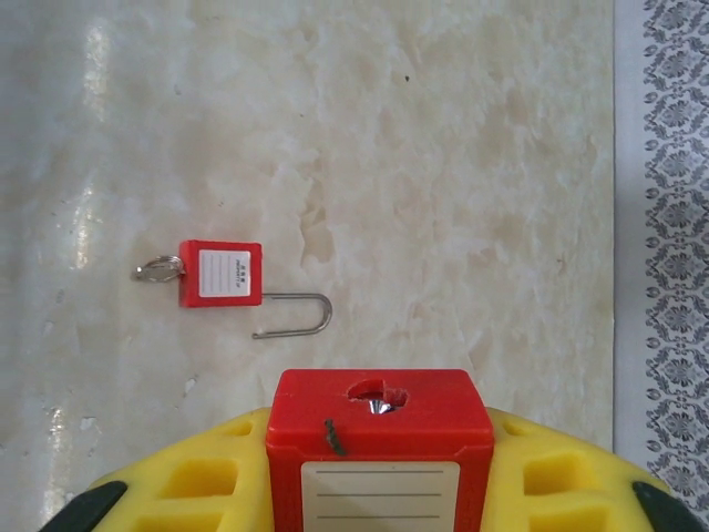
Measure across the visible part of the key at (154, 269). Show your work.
True size ~ 2.6 cm
Edges: (136, 269), (183, 269)
Size in pixels = 183 - 136 = 47 px
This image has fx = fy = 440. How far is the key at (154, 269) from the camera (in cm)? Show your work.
Depth = focal length * true size / size in pixels = 440 * 2.6 / 47 = 24.3 cm
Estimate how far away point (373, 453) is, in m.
0.071
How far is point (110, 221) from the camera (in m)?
0.241
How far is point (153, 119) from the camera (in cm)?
25.5
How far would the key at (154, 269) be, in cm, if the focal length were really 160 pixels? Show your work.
Depth = focal length * true size / size in pixels = 160 * 2.6 / 47 = 8.9 cm
